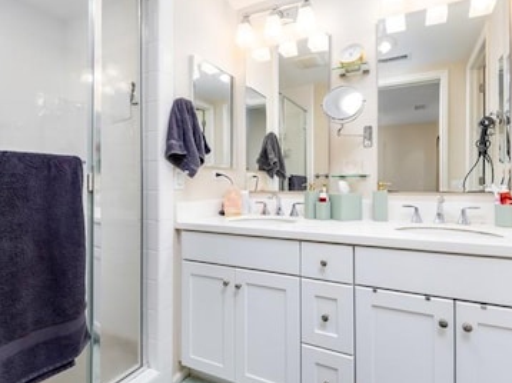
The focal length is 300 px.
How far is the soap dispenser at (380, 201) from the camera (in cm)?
149.8
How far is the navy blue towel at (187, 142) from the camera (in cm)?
145.3
